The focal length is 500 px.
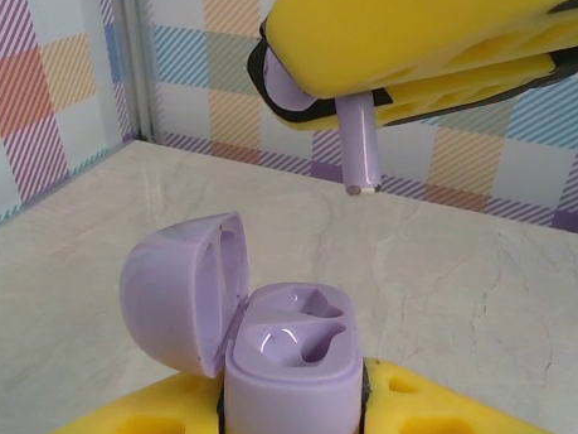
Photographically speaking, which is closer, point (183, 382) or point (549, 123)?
point (183, 382)

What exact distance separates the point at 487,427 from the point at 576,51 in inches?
3.28

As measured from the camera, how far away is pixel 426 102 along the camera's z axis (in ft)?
0.354

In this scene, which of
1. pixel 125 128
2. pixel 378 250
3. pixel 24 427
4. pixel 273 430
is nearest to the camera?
pixel 273 430

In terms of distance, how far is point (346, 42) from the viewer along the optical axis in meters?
0.071

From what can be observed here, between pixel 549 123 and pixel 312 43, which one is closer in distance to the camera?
pixel 312 43

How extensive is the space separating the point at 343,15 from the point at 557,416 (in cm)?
41.3

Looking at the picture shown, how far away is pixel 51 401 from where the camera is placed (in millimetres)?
381

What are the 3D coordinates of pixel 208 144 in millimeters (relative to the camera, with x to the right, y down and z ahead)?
(-135, -121, 827)

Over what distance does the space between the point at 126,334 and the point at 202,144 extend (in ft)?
1.484

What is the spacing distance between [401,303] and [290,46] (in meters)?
0.439

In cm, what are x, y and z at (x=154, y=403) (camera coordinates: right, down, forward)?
(-1.9, 2.6, 7.1)

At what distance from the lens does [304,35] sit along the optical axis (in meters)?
0.073

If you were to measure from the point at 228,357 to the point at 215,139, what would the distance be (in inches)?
30.27

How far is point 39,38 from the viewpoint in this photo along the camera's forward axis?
0.611 metres

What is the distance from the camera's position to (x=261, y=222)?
0.594 m

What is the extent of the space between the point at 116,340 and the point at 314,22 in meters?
0.418

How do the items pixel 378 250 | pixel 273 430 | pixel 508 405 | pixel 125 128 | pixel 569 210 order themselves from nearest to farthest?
pixel 273 430, pixel 508 405, pixel 378 250, pixel 569 210, pixel 125 128

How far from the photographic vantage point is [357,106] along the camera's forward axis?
3.20 inches

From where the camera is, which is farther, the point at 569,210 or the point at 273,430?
the point at 569,210

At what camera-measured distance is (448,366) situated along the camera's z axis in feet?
1.380

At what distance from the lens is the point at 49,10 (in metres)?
0.617

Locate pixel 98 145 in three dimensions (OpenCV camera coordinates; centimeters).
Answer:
(-29.3, -11.0, 75.9)
